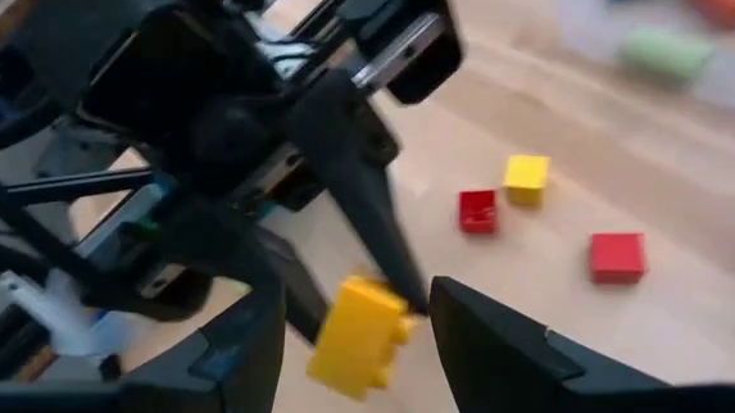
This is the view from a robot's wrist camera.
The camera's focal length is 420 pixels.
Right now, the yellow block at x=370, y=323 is 1.7 centimeters from the gripper tips.
